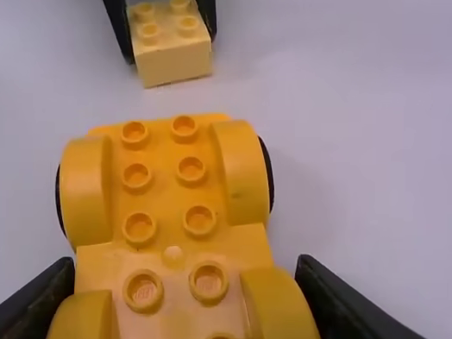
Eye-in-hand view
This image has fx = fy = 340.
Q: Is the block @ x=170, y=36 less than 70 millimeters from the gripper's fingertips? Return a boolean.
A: false
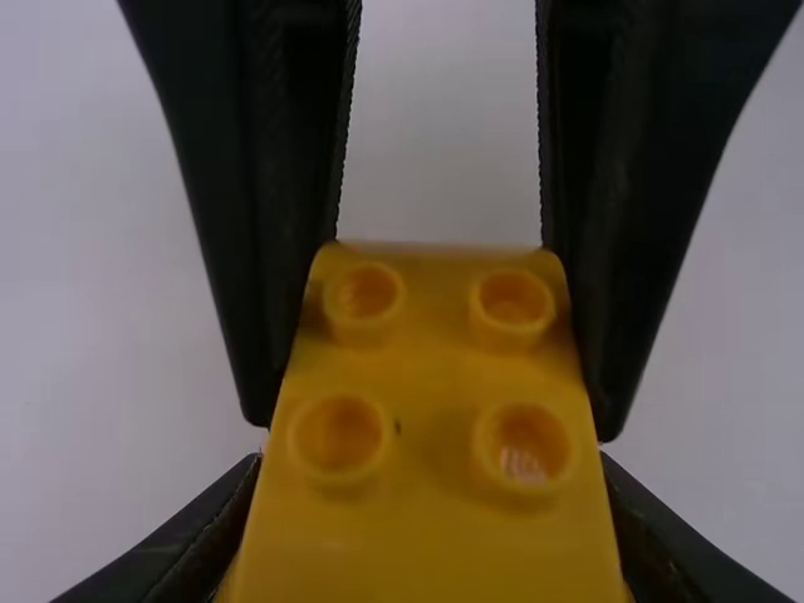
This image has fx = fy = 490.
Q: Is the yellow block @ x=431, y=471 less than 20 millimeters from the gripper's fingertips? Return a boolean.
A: false
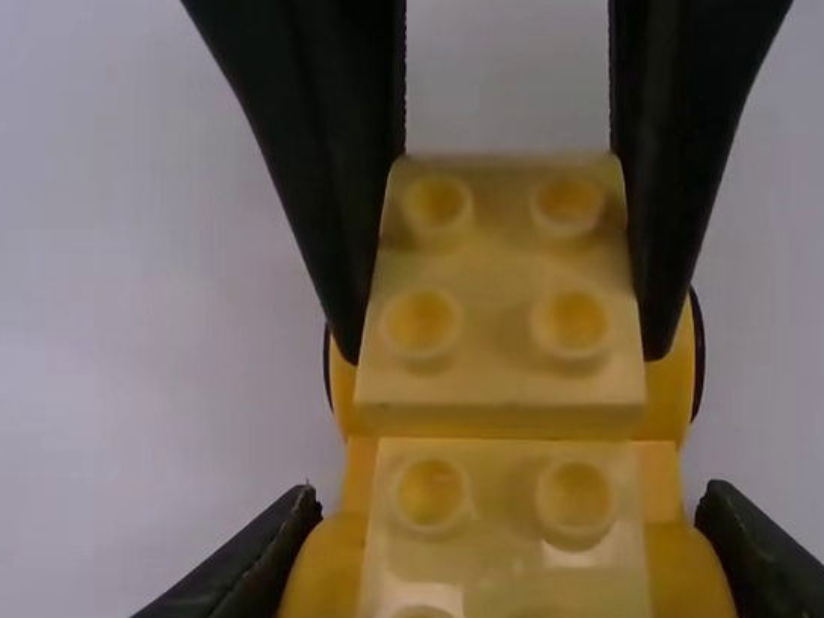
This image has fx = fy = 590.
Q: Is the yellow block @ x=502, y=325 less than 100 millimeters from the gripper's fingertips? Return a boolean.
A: true
